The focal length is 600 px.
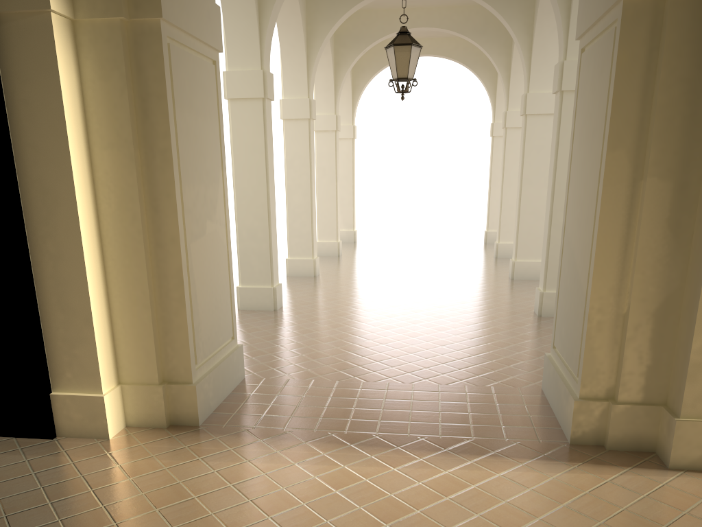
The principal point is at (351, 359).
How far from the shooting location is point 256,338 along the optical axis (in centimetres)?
905

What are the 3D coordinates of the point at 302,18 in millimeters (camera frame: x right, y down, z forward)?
(-1019, -7169, 12652)

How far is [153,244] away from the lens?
5.47 m

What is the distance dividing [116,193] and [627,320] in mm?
4518

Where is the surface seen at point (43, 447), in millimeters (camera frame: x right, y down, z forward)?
(-2790, 801, 5447)

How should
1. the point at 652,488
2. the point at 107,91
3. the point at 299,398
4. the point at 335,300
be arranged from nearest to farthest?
1. the point at 652,488
2. the point at 107,91
3. the point at 299,398
4. the point at 335,300

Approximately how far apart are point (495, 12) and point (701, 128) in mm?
9802

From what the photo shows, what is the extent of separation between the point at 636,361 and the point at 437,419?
1897 millimetres

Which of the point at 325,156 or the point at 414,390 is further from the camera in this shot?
the point at 325,156

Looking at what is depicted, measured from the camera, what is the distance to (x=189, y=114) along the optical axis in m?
5.54

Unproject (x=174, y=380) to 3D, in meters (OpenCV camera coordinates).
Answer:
(-1.72, 0.21, 5.84)

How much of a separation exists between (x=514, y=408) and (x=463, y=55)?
17078 mm

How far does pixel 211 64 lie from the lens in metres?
6.04

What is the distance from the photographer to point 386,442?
5493 millimetres

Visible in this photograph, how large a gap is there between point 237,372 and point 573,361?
12.1 ft

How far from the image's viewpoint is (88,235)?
5.22 metres

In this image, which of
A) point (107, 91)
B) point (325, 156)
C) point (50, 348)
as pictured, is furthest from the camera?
point (325, 156)

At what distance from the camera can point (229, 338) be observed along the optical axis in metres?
6.84

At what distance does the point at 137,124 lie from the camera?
5171 millimetres

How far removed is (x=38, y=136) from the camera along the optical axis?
4.91m

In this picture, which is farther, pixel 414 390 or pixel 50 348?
pixel 414 390

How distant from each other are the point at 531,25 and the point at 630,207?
9.62 metres

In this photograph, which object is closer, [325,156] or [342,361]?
[342,361]
